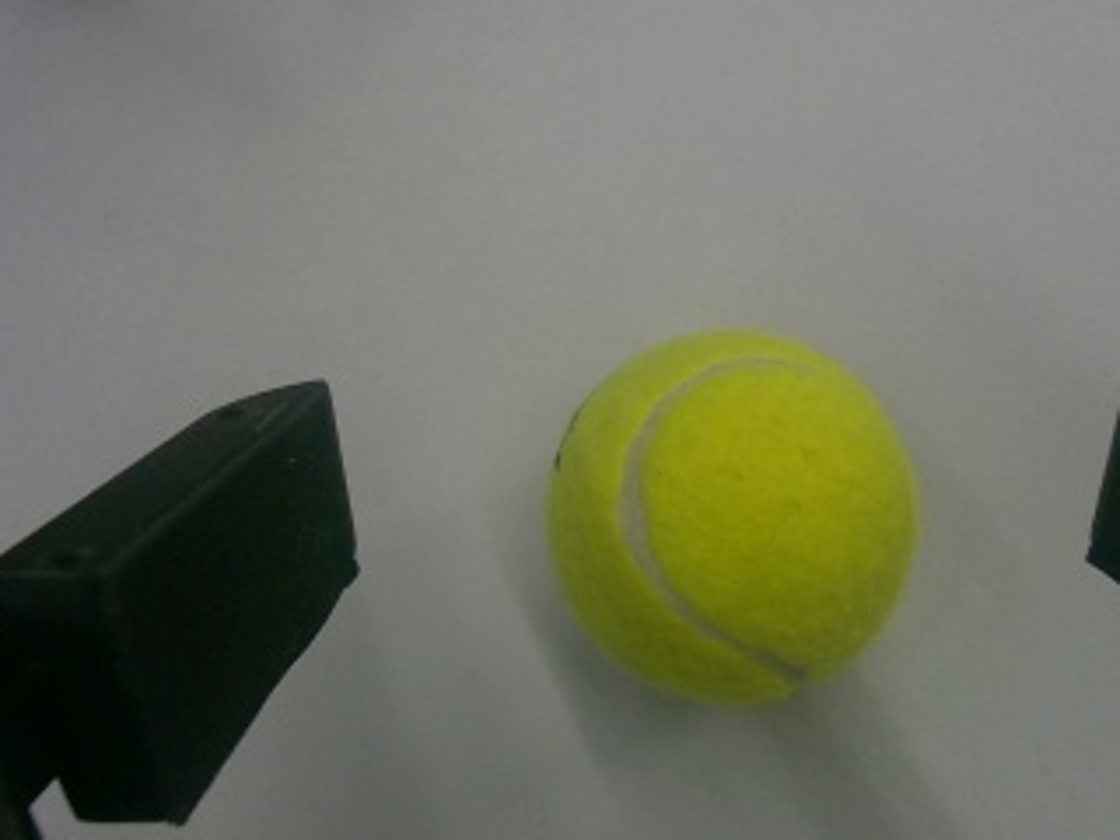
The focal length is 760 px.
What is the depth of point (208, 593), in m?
0.066
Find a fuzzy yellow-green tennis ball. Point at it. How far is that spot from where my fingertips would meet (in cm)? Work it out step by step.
Where the fingertips would meet: pixel (727, 463), depth ≈ 11.2 cm
Fuzzy yellow-green tennis ball: pixel (733, 484), depth ≈ 11.1 cm
Forward = object depth − fingertip depth = 11.1 − 11.2 = -0.1 cm
Right of the fingertips ≈ 0.1 cm
Down from the fingertips ≈ 0.3 cm
Straight-line distance = √(forward² + right² + down²) = √((-0.1)² + 0.1² + 0.3²) = 0.3 cm
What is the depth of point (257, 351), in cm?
19.4
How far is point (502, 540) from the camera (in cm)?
17.3
